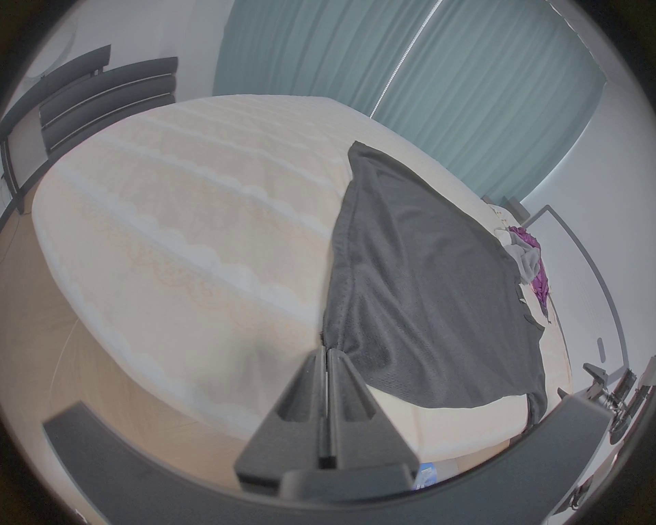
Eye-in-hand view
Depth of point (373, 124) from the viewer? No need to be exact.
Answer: Close to 79 cm.
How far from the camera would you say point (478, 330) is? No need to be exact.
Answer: Somewhere near 18 cm.
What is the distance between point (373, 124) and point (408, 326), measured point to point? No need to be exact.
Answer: They're about 104 cm apart.
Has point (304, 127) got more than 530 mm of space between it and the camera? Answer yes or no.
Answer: No
